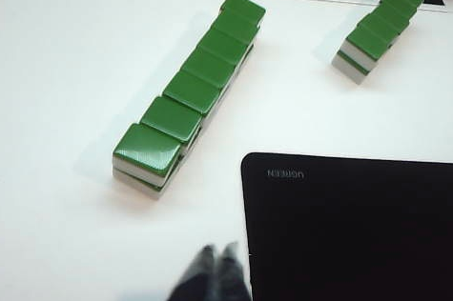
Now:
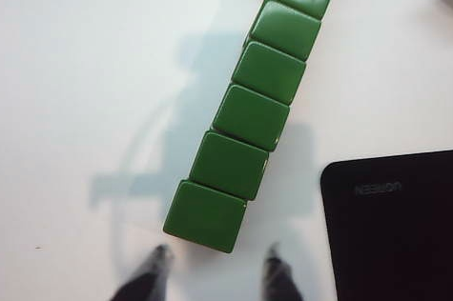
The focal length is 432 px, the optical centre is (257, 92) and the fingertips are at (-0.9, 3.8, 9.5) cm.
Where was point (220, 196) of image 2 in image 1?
[162, 135]
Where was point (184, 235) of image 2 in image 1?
[129, 158]
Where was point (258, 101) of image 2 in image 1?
[198, 81]
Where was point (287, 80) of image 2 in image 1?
[221, 72]
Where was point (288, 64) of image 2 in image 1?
[222, 63]
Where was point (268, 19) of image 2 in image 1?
[210, 38]
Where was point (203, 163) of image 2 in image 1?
[151, 114]
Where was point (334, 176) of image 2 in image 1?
[252, 163]
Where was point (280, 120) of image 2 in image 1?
[214, 95]
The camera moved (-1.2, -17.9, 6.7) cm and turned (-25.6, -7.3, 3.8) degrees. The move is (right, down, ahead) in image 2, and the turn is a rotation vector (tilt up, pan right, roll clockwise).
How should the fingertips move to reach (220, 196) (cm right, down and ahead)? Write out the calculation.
Match in image 1: (162, 135)
Lens distortion: small
Without the rotation = (162, 135) rotated by (25.6, 7.3, -3.8) degrees = (212, -59)
Shift in y = -59 - 196 = -255 px
Pixels from centre = -59 - 92 = -151 px
Depth = (focal length * move down - pixels from centre * move ahead) / shift = (432 * (-17.9) - (-151) * 6.7) / (-255) = (-7732.8 - (-1011.7)) / (-255) = -6721.1 / (-255) = 26.4 cm
Right of the camera = (x - centre x) * depth / focal length = (220 - 257) * 26.4 / 432 = -2.3 cm
Down from the camera = (y - centre y) * depth / focal length = (196 - 92) * 26.4 / 432 = 6.4 cm
Offset = (right, down, depth) - fingertips = (-2.3, 6.4, 26.4) - (-0.9, 3.8, 9.5) = (-1.4, 2.6, 16.9) cm
Between the fingers? no
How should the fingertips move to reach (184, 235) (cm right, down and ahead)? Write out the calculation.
Match in image 1: (129, 158)
Lens distortion: small
Without the rotation = (129, 158) rotated by (25.6, 7.3, -3.8) degrees = (183, -32)
Shift in y = -32 - 235 = -267 px
Pixels from centre = -32 - 92 = -124 px
Depth = (focal length * move down - pixels from centre * move ahead) / shift = (432 * (-17.9) - (-124) * 6.7) / (-267) = (-7732.8 - (-830.8)) / (-267) = -6902 / (-267) = 25.9 cm
Right of the camera = (x - centre x) * depth / focal length = (184 - 257) * 25.9 / 432 = -4.4 cm
Down from the camera = (y - centre y) * depth / focal length = (235 - 92) * 25.9 / 432 = 8.6 cm
Offset = (right, down, depth) - fingertips = (-4.4, 8.6, 25.9) - (-0.9, 3.8, 9.5) = (-3.5, 4.8, 16.4) cm
Between the fingers? no
